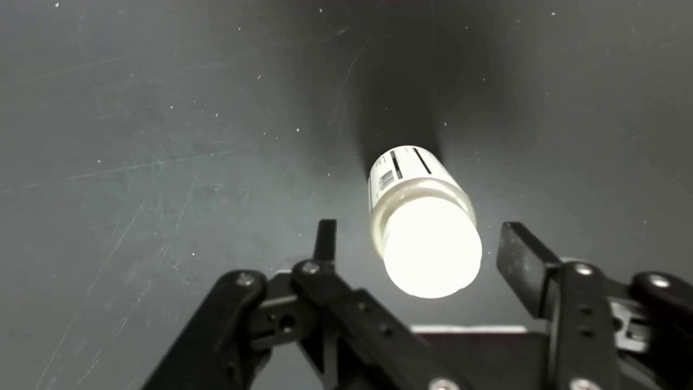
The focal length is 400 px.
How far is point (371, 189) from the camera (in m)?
0.219
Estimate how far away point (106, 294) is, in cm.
30.0
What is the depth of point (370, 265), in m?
0.286
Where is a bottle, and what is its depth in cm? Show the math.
Location: (425, 222)
Edges: (370, 232), (474, 210)
Apparent size = √((474 − 370)² + (232 − 210)²) = 106 px
Physical size ≈ 4.8 cm
Depth = focal length × physical size ÷ apparent size = 400 × 4.8 ÷ 106 = 18.1 cm
